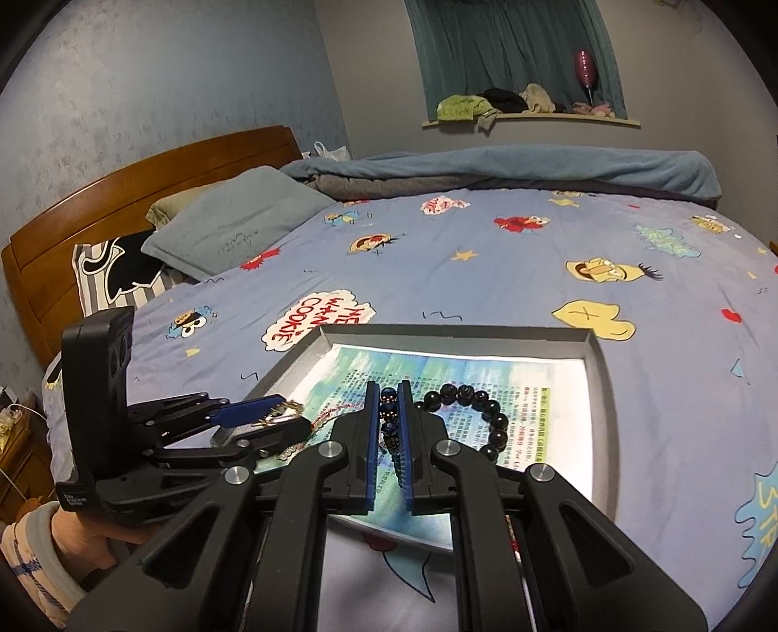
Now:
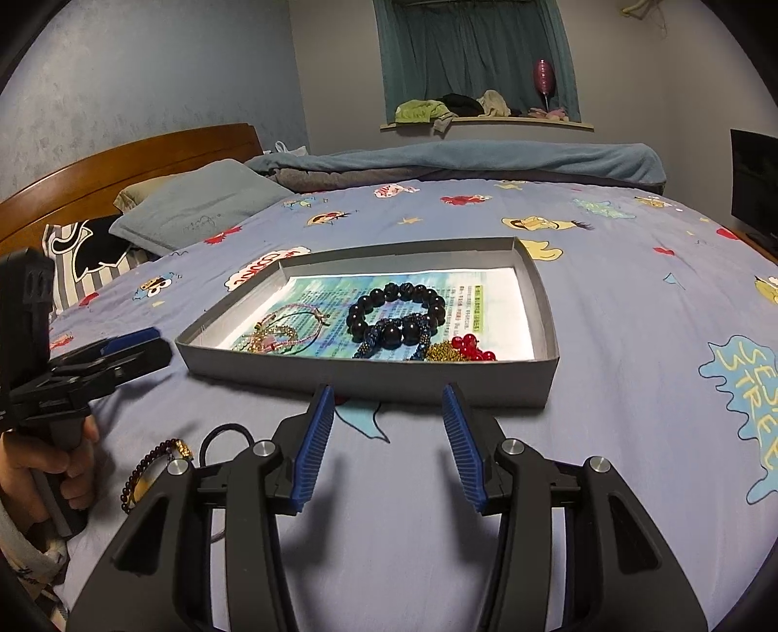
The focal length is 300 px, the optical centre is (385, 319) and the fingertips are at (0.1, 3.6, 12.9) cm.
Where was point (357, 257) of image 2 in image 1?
[409, 335]
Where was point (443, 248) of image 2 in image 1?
[508, 335]
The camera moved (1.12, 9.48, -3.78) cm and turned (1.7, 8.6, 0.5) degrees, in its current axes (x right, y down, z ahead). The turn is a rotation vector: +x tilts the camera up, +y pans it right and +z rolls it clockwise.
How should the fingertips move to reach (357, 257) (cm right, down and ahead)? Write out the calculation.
Match in image 1: (409, 335)
Lens distortion: small
With the camera's turn undone = (409, 335) rotated by (-1.7, -8.6, -0.5) degrees = (364, 344)
Shift in y = 344 - 257 = 87 px
Pixels from centre = 344 - 319 = 25 px
Depth = (focal length * move down - pixels from centre * move ahead) / shift = (300 * 9.48 - 25 * (-3.78)) / 87 = (2844 - (-94.5)) / 87 = 2938.5 / 87 = 33.8 cm
Right of the camera = (x - centre x) * depth / focal length = (357 - 385) * 33.8 / 300 = -3.2 cm
Down from the camera = (y - centre y) * depth / focal length = (257 - 319) * 33.8 / 300 = -7.0 cm
From the fingertips = (right, down, depth) - fingertips = (-3.2, -7.0, 33.8) - (0.1, 3.6, 12.9) = (-3.3, -10.6, 20.9) cm
Between the fingers? no
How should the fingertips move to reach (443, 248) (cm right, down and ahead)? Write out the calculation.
Match in image 1: (508, 335)
Lens distortion: small
With the camera's turn undone = (508, 335) rotated by (-1.7, -8.6, -0.5) degrees = (458, 342)
Shift in y = 342 - 248 = 94 px
Pixels from centre = 342 - 319 = 23 px
Depth = (focal length * move down - pixels from centre * move ahead) / shift = (300 * 9.48 - 23 * (-3.78)) / 94 = (2844 - (-86.94)) / 94 = 2930.94 / 94 = 31.2 cm
Right of the camera ~ 6.3 cm
Down from the camera ~ -7.6 cm
From the fingertips = (right, down, depth) - fingertips = (6.3, -7.6, 31.2) - (0.1, 3.6, 12.9) = (6.2, -11.2, 18.3) cm
Between the fingers? no
